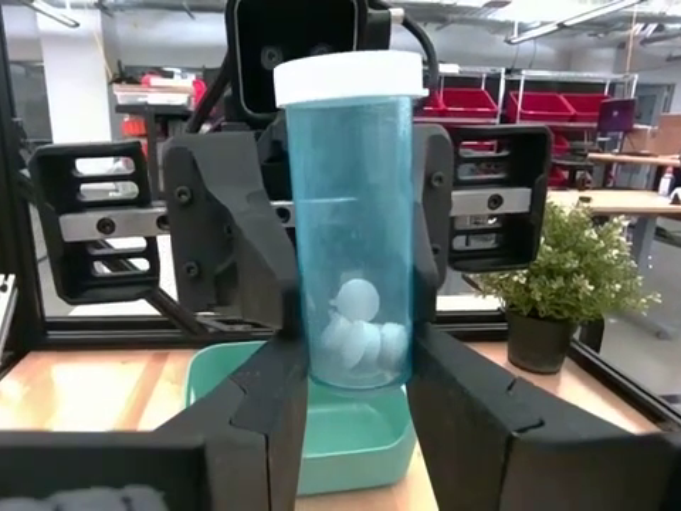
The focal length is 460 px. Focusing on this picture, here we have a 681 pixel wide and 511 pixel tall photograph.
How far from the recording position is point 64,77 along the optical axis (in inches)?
159.59

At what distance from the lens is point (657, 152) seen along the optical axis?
3.38m

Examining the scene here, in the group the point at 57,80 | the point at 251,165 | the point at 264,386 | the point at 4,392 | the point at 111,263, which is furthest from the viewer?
the point at 57,80

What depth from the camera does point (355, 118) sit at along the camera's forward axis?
8.5 centimetres

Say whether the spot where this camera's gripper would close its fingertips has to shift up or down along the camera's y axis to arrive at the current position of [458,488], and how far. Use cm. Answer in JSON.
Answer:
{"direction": "down", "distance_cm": 1.9}

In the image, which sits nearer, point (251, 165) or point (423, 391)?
point (423, 391)

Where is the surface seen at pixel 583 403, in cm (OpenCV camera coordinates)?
(27.2, 16.7, 53.4)

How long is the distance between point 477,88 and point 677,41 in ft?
7.29

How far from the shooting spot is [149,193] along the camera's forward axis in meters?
0.17

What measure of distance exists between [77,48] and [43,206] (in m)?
4.88

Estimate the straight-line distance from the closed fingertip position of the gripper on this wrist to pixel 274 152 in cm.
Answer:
9.3

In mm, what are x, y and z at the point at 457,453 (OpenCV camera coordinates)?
(19, 32, 76)

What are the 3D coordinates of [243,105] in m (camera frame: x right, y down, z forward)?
(-0.039, -0.060, 0.182)

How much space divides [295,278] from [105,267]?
0.12 m

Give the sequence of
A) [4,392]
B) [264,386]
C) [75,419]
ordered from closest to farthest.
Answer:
[264,386] → [75,419] → [4,392]

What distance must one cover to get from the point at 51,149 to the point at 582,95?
5.13 metres

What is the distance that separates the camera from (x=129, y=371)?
21.45 inches

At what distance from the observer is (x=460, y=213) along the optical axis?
17.9cm

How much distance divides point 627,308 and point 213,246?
50.9 cm

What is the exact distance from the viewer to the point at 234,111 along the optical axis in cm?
18.7

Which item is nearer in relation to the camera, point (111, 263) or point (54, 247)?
point (54, 247)

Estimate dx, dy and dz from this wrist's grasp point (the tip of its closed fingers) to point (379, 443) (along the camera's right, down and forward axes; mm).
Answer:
(34, 161, 334)

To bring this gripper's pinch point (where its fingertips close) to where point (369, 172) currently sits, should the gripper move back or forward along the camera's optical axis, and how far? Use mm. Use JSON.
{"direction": "back", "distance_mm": 22}

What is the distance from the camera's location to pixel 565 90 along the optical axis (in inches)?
188.45

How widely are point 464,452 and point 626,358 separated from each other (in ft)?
9.16

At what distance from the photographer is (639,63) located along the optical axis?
489.5 cm
